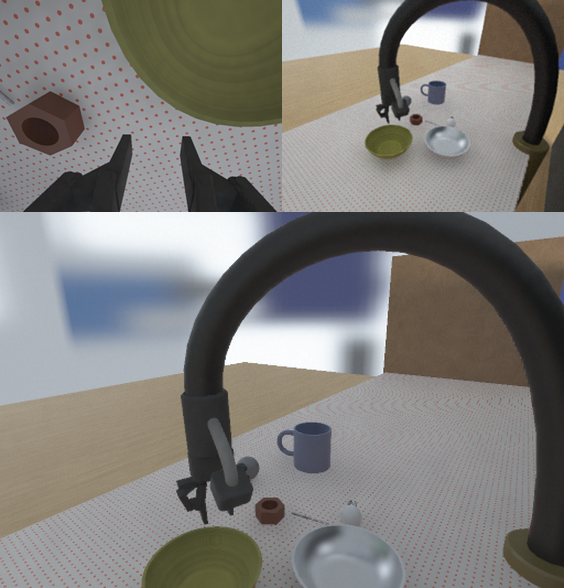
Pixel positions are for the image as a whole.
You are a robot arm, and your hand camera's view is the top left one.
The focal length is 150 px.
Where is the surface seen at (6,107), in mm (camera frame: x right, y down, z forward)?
(-104, 1, 135)

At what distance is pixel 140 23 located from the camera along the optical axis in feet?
0.224

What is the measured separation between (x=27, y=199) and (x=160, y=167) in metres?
0.169

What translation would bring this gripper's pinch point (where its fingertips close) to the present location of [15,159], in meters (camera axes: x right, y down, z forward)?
(-0.131, 0.027, 0.072)

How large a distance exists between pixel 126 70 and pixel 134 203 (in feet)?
0.511

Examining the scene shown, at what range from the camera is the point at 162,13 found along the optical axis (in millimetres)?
76

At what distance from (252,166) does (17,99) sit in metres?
0.207

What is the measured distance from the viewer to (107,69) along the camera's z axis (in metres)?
0.108

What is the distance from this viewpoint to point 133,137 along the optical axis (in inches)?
5.25

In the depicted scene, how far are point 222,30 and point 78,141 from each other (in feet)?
0.458

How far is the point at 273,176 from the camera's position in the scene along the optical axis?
0.441 feet

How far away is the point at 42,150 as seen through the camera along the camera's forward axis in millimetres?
124

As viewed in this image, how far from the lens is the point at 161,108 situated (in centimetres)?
11.6

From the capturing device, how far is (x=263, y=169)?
132 millimetres

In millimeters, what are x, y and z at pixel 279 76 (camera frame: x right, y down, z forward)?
(75, -16, 74)

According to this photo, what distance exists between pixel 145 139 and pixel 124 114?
2.9 centimetres

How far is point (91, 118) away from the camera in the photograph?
5.10 inches

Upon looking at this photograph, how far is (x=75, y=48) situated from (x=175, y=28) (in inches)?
2.54

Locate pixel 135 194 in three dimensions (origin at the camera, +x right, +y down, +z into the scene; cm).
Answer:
(-0.5, 9.8, 17.3)
